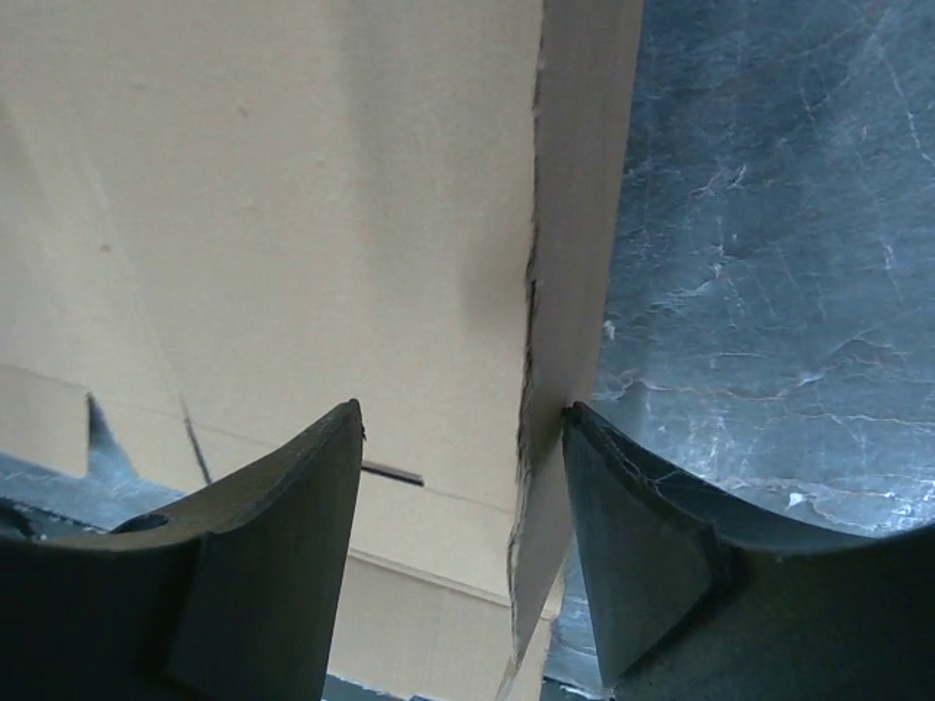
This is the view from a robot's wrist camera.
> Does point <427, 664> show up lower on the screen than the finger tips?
yes
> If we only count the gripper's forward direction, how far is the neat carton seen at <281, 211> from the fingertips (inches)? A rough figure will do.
3 in
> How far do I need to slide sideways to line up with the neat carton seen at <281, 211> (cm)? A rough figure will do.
6 cm left
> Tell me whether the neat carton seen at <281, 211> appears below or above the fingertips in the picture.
above
